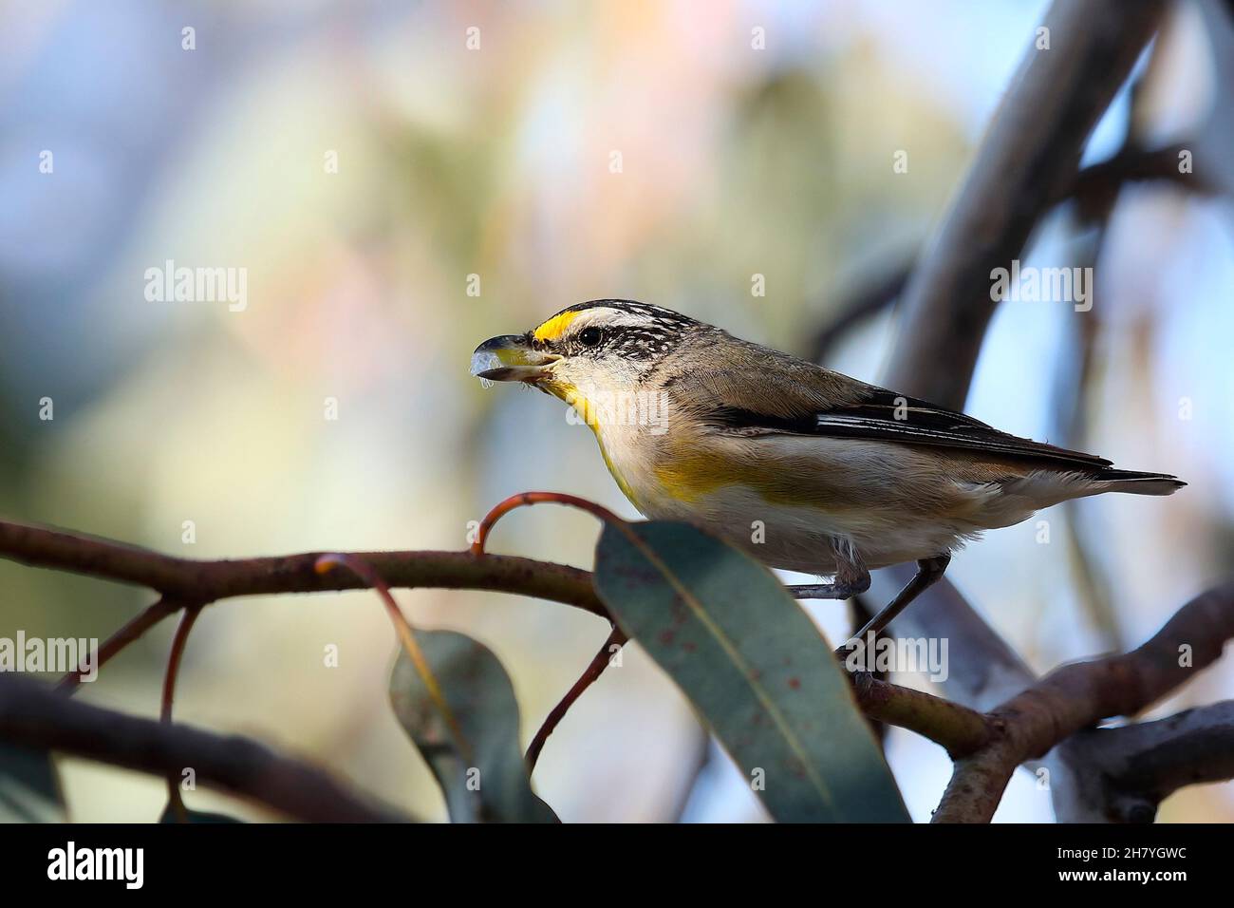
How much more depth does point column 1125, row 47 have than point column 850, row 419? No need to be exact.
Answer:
50 millimeters
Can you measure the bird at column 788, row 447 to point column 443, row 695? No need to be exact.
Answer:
86 millimeters
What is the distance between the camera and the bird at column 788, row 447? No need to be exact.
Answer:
244 millimeters
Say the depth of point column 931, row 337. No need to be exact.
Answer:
296 millimeters
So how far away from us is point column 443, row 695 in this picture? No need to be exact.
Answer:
174 millimeters
